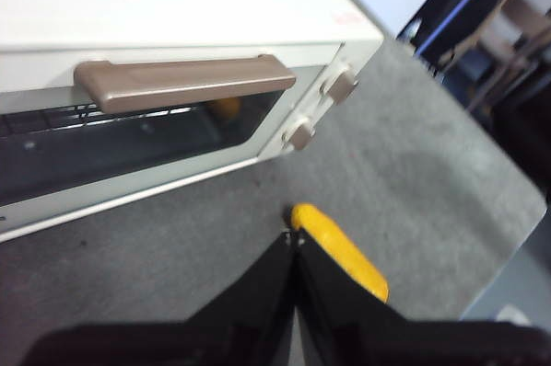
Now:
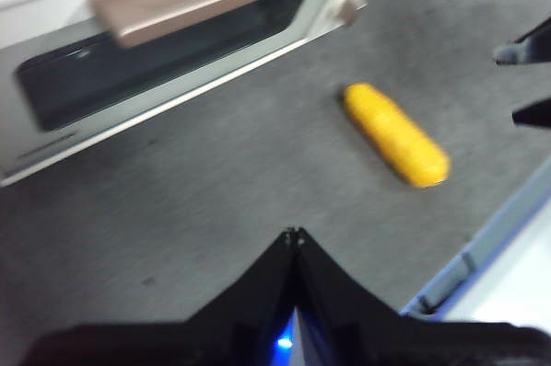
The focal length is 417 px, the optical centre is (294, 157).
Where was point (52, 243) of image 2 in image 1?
out of view
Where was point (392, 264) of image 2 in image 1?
out of view
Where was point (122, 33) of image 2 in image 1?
[106, 97]
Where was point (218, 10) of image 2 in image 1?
[200, 98]
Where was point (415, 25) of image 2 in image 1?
[353, 161]
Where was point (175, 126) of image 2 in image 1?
[113, 228]
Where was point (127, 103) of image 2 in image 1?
[71, 192]
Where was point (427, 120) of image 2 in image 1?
[368, 247]
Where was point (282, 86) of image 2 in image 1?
[231, 200]
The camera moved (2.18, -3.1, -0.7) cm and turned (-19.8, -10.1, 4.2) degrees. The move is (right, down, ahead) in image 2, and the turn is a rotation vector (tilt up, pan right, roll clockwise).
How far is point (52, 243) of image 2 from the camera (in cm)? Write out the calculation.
Same point in image 1: out of view, so can't triangulate
Estimated depth ≈ 32.0 cm
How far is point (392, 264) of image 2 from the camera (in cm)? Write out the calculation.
Same point in image 1: out of view, so can't triangulate
Estimated depth ≈ 40.6 cm
